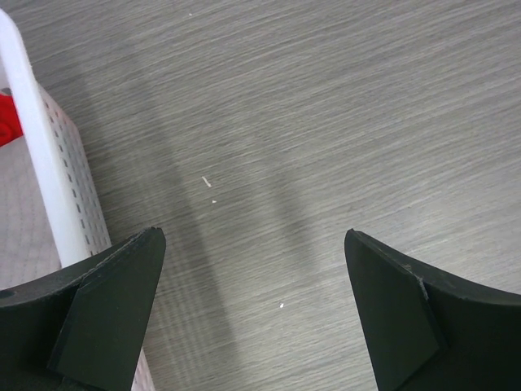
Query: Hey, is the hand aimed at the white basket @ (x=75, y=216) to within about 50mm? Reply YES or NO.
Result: NO
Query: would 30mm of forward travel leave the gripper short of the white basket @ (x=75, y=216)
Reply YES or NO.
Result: NO
